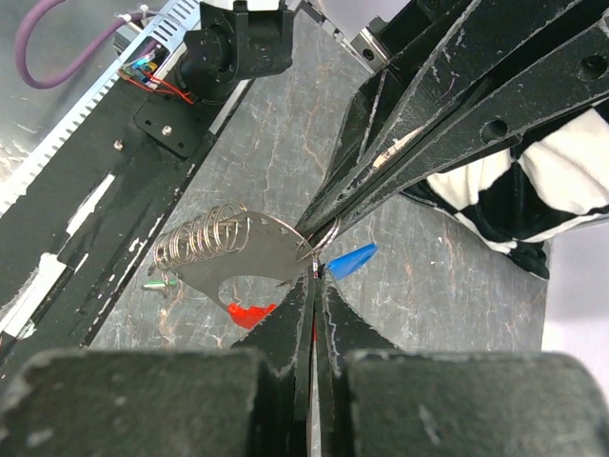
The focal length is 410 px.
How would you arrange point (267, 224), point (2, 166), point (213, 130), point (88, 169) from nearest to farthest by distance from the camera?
point (267, 224)
point (2, 166)
point (88, 169)
point (213, 130)

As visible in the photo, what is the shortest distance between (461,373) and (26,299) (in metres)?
0.415

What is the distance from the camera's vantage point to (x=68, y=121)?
408mm

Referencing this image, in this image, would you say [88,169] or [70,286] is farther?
[88,169]

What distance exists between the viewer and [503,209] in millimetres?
615

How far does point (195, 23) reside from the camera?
50.8 cm

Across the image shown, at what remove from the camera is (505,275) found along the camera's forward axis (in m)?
0.747

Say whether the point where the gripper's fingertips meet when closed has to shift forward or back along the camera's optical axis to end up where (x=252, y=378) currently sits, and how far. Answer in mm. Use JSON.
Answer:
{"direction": "back", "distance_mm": 115}

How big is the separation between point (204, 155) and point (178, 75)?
92mm

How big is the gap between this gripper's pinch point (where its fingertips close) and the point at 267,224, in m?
0.032

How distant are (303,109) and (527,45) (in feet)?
1.530

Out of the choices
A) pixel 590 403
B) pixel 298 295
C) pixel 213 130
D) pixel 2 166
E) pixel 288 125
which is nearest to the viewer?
pixel 590 403

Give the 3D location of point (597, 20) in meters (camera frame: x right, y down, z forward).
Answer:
(0.085, -0.060, 0.115)

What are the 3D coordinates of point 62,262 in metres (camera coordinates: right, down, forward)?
(-0.220, 0.031, 0.380)

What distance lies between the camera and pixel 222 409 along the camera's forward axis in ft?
0.101

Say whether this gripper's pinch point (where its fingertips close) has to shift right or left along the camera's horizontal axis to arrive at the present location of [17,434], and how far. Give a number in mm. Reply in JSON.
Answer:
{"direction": "left", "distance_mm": 25}

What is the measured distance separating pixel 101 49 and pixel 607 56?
18.31 inches

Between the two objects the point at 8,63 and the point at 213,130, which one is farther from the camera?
the point at 213,130

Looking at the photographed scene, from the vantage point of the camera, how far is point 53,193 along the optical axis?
1.268ft

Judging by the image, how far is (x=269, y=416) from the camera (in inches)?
1.77

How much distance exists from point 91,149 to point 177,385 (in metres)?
0.438

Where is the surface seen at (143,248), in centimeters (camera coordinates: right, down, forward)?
(-16.2, 2.1, 42.1)

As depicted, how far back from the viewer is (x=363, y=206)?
15.5 centimetres

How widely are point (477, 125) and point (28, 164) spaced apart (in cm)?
39.6

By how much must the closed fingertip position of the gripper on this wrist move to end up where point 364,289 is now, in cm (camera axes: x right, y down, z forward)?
(7.9, 6.7, 41.3)

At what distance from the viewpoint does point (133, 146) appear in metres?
0.434

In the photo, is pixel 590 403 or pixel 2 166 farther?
pixel 2 166
